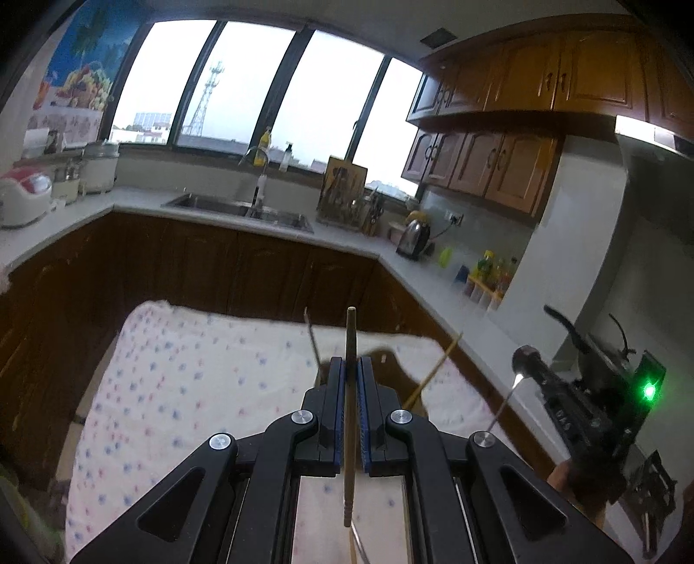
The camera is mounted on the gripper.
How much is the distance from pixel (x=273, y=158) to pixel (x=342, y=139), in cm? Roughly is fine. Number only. 46
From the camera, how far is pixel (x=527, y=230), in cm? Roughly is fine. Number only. 112
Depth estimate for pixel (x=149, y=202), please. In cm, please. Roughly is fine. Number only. 106
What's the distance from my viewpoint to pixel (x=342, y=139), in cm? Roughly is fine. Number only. 152
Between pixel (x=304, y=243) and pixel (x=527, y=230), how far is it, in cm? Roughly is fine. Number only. 112
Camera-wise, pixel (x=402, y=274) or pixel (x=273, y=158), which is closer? pixel (x=402, y=274)
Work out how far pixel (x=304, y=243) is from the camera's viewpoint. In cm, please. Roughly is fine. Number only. 114
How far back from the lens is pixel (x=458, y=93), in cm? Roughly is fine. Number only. 116
